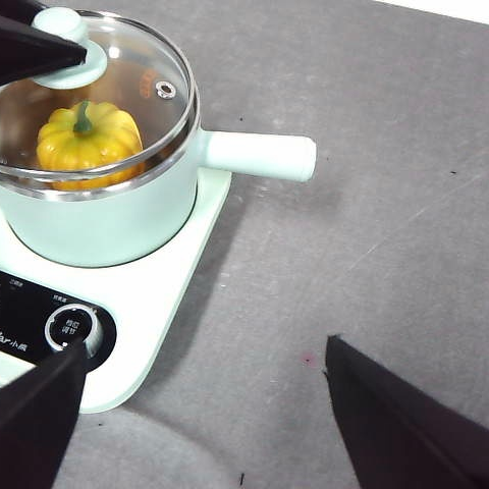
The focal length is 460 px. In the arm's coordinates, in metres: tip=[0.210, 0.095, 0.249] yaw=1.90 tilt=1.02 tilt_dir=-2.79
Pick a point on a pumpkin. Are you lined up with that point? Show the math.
Pumpkin: pixel (89, 140)
Going straight down, the gripper lands: below the image
Error right in the image: about -0.090 m
Error up in the image: about 0.211 m
Image right, in the arm's axes = (cos(yaw), sin(yaw)) = (cos(1.90), sin(1.90)) = (-0.323, 0.946)
Image up, in the arm's axes = (-sin(yaw), cos(yaw)) = (-0.946, -0.323)
Move = error right * image right + error up * image up = -0.090 * (-0.323, 0.946) + 0.211 * (-0.946, -0.323) = (-0.171, -0.153) m
New position = tip + move = (0.210, 0.095) + (-0.171, -0.153) = (0.039, -0.058) m
Distance to move = sqrt((-0.171)^2 + (-0.153)^2) = 0.229 m
Lined up (within 0.02 m)? 0.229 >= 0.02, so no
